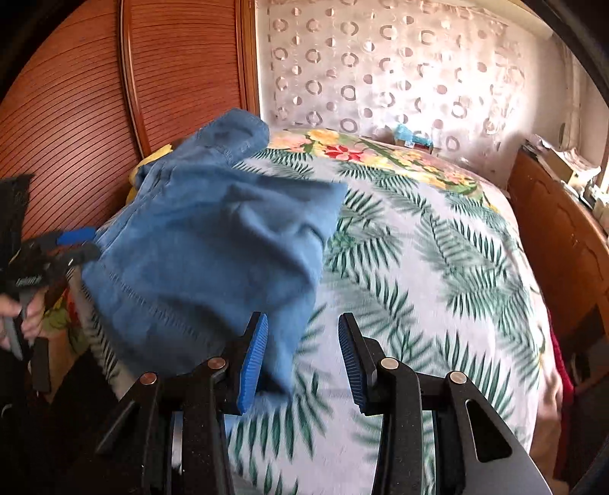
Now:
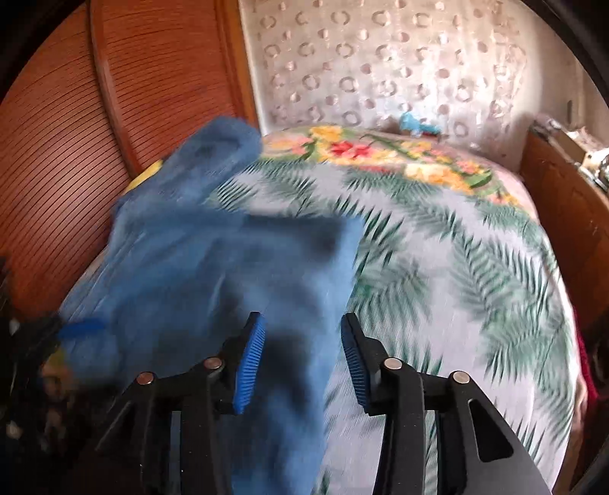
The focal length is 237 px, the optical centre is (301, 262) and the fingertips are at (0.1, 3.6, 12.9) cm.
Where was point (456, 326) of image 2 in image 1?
[420, 272]
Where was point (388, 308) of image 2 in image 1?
[365, 254]
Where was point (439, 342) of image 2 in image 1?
[406, 280]
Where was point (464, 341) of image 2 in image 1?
[428, 282]
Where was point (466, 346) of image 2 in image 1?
[429, 286]
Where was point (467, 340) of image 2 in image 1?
[429, 283]
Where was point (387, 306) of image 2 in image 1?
[365, 253]
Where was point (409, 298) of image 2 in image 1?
[383, 249]
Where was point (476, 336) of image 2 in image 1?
[437, 280]
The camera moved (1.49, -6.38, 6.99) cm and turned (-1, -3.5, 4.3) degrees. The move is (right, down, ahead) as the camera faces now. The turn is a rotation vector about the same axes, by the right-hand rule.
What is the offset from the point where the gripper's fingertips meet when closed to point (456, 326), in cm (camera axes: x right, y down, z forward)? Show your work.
Match in image 1: (420, 272)
Lens distortion: too large to triangulate
Estimated depth ≈ 18.3 cm
Right of the camera ≈ 14.6 cm
Down from the camera ≈ 6.1 cm
Offset = (right, down, depth) - fingertips = (14.6, 6.1, 18.3) - (0.1, 3.6, 12.9) = (14.5, 2.5, 5.4) cm
Between the fingers? no
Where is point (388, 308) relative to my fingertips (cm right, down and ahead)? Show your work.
Match in image 1: (365, 254)
Lens distortion: small
Corrected for the turn = (365, 254) rotated by (1, 3.5, -4.3) degrees = (380, 244)
Parallax in y = 244 - 308 = -64 px
Pixels from centre = 244 - 262 = -18 px
Depth = (focal length · move down - pixels from centre · move ahead) / parallax = (237 · (-6.38) - (-18) · 6.99) / (-64) = (-1512.06 - (-125.82)) / (-64) = -1386.24 / (-64) = 21.7 cm
Right of the camera ≈ 8.4 cm
Down from the camera ≈ 4.5 cm
Offset = (right, down, depth) - fingertips = (8.4, 4.5, 21.7) - (0.1, 3.6, 12.9) = (8.3, 0.9, 8.8) cm
Between the fingers? no
